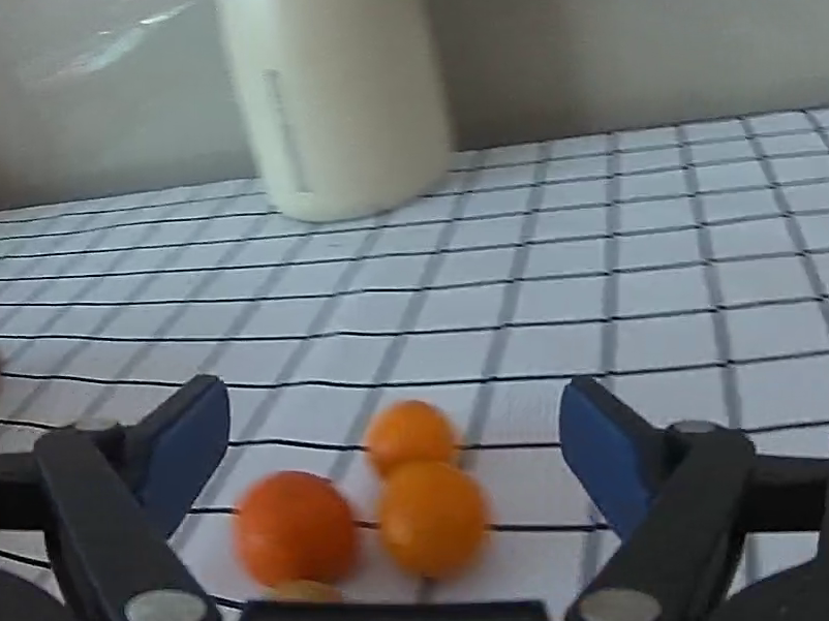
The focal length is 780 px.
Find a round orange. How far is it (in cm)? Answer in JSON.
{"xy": [411, 433], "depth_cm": 24.5}
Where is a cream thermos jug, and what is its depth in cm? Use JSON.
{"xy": [331, 55], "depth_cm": 45.3}
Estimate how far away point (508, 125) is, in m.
0.578
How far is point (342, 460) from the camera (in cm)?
27.7
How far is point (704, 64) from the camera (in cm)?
52.0
